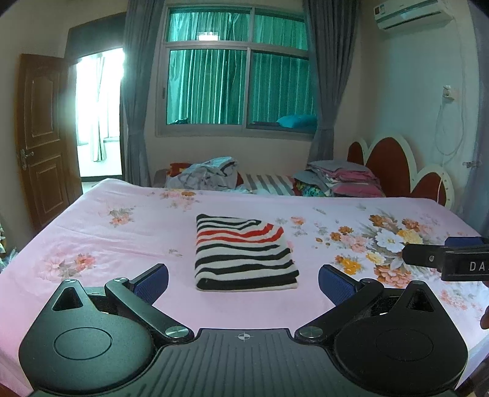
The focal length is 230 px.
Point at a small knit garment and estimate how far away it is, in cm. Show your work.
Location: (240, 254)
Edge pixels: (196, 252), (290, 255)
Apparent size = √((290 − 196)² + (255 − 252)²) = 94 px
Actual size ≈ 21.1 cm
Distance from the camera = focal length × actual size / apparent size = 230 × 21.1 / 94 = 51.6 cm
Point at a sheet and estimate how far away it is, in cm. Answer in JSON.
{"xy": [121, 228], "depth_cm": 59.9}
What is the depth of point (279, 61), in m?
2.03
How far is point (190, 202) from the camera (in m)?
0.82
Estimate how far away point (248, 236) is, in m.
0.58
